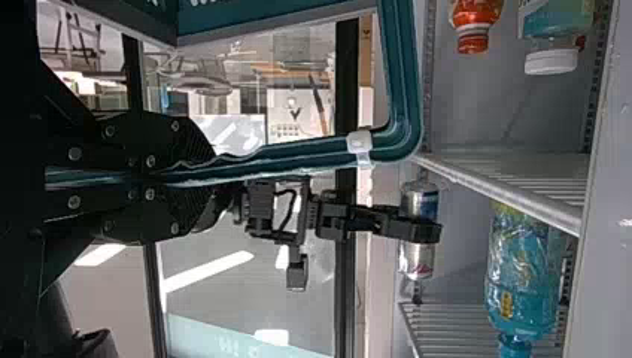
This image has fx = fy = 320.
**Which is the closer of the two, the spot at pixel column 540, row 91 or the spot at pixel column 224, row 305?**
spot at pixel column 540, row 91

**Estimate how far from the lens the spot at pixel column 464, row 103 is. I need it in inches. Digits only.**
21.5

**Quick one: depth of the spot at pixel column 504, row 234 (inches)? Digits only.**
12.8

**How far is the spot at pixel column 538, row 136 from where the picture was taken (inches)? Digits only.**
21.6

